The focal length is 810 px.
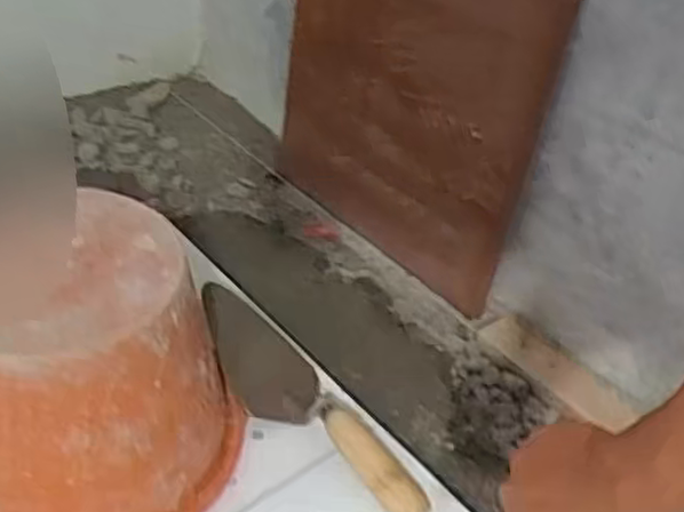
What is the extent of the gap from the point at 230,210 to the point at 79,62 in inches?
18.55

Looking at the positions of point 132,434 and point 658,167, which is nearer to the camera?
point 132,434

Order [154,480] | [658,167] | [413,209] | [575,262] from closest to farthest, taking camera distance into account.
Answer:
1. [154,480]
2. [658,167]
3. [575,262]
4. [413,209]

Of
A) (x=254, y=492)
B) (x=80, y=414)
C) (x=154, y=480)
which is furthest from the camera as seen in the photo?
(x=254, y=492)

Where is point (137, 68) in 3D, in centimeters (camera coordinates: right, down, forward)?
(-35.4, -32.6, 141.8)

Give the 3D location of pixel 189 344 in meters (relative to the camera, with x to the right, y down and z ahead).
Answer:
(-0.119, 0.069, 0.633)

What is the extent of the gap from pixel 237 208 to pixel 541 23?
1.603 ft

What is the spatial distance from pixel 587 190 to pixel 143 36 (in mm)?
846

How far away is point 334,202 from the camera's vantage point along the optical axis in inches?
45.20

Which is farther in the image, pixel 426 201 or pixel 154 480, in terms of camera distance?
pixel 426 201

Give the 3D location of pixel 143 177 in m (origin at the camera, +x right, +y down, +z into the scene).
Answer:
(-0.292, -0.115, 1.204)

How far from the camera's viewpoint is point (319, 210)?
1.157 meters

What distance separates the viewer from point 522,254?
0.984 metres

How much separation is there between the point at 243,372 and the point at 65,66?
0.834m

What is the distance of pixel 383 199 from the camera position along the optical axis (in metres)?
1.060

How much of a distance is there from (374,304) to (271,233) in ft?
0.622

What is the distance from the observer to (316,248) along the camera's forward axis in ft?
3.552

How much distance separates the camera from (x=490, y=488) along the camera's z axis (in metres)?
0.800

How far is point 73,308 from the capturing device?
1.910 ft

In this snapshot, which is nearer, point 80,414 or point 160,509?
point 80,414

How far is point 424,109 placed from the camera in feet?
3.156

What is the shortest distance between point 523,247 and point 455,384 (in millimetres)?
194

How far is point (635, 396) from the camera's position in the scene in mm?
892
